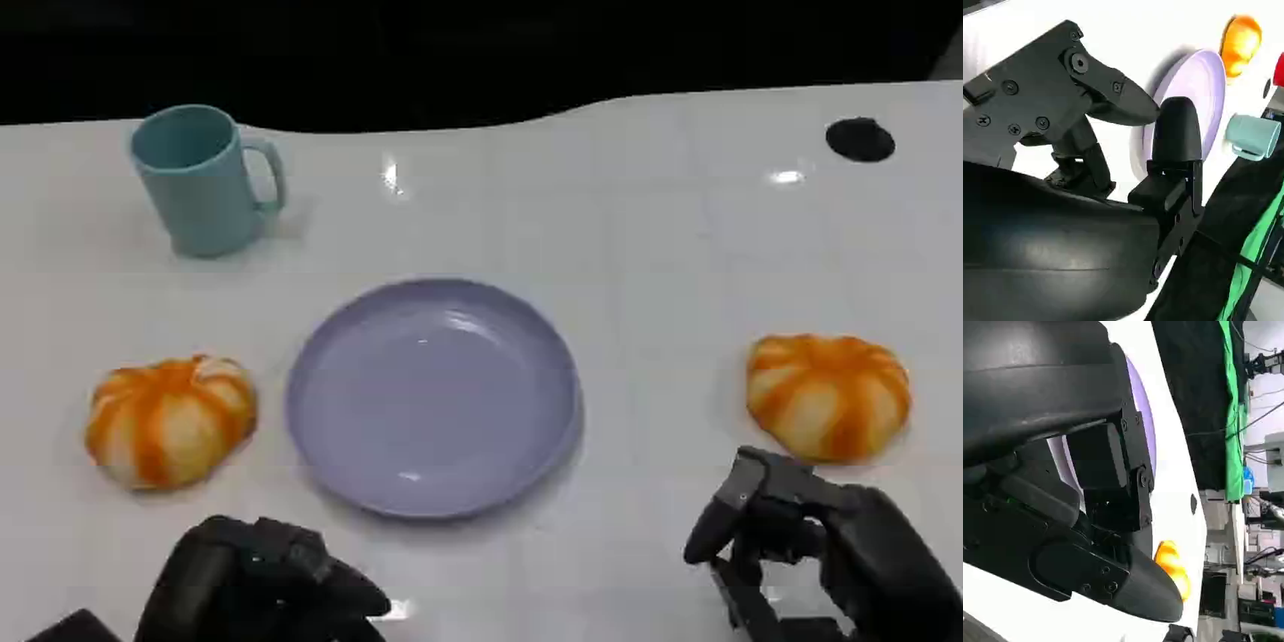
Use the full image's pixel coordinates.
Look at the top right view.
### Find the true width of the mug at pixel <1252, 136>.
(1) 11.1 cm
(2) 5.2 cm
(1) 11.1 cm

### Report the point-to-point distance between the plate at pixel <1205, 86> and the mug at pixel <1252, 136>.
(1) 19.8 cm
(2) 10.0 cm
(1) 19.8 cm

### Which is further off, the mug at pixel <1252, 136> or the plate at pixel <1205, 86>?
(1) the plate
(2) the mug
(2) the mug

